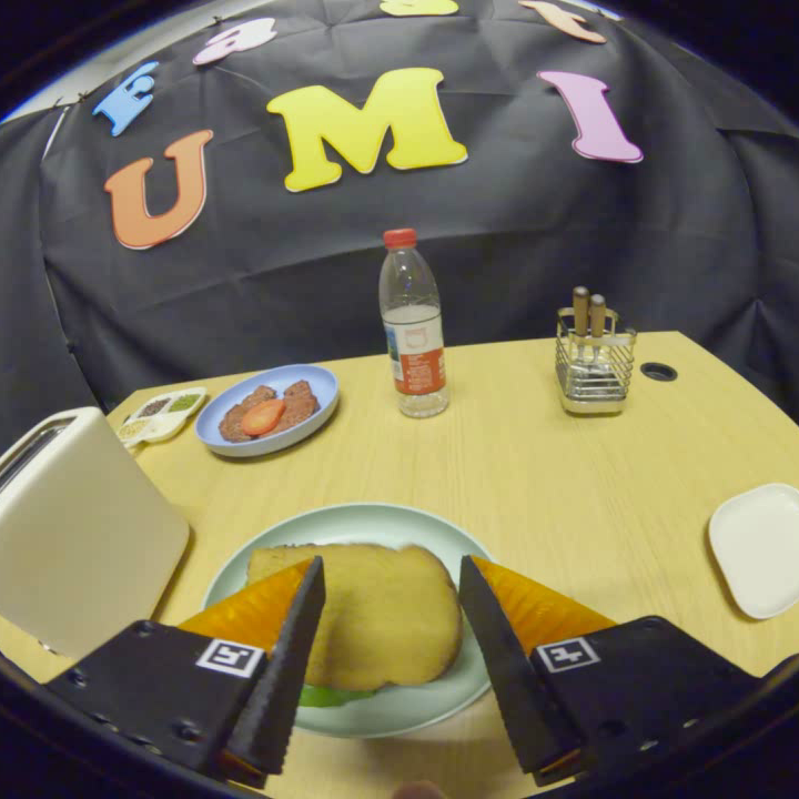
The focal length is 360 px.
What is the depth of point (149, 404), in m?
0.57
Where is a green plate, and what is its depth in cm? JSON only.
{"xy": [392, 531], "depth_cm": 26.9}
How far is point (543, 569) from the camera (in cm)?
21.7
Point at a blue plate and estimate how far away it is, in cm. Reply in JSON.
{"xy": [283, 375], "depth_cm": 55.4}
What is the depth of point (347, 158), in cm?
52.6
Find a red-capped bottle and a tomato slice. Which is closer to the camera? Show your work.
Red-capped bottle: pixel (412, 317), depth ≈ 36.1 cm
Tomato slice: pixel (259, 420), depth ≈ 43.3 cm
Comparison: 36.1 < 43.3
Closer: red-capped bottle
